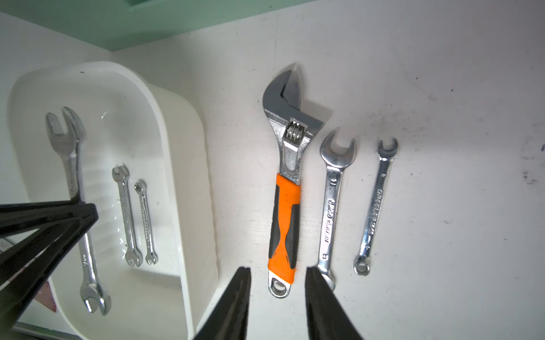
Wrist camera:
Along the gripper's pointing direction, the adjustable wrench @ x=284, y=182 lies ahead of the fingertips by 8.4 cm.
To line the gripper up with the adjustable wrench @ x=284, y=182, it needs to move 0.9 cm right.
